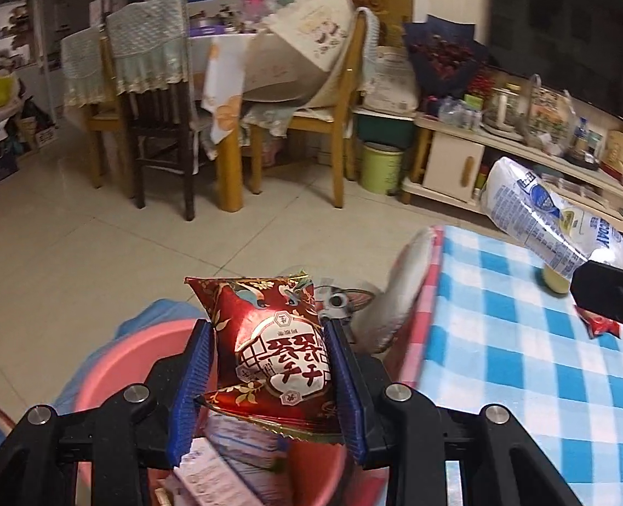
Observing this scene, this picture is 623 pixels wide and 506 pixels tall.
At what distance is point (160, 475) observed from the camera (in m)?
0.329

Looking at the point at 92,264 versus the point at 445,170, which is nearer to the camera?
the point at 92,264

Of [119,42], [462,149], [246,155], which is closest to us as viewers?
[119,42]

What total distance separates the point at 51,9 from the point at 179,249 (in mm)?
4711

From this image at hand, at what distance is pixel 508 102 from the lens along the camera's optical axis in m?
1.263

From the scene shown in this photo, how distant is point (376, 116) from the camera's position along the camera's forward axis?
4.929 feet

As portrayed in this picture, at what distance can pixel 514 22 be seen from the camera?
3.720ft

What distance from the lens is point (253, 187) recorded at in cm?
161.9

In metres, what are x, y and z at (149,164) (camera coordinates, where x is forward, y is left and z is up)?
(1.379, 0.732, 0.408)

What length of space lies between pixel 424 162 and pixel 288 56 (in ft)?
2.617

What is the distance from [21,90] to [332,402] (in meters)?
3.357

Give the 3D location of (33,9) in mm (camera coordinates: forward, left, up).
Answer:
(1941, 2919, 2681)

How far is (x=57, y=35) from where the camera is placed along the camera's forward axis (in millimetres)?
3018

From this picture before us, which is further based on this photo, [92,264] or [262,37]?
[92,264]

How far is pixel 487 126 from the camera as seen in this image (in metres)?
1.335

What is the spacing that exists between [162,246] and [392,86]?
51.11 inches

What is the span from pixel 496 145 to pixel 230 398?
1.567 meters

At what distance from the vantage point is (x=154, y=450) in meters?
0.059

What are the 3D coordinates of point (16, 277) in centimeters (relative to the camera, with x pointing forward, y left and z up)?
(98.8, 119.7, -11.1)

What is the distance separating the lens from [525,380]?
0.323 metres

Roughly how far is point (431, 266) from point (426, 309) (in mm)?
95

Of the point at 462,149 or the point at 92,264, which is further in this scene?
the point at 462,149

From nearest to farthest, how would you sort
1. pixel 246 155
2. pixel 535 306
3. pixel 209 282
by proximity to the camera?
pixel 209 282 < pixel 535 306 < pixel 246 155
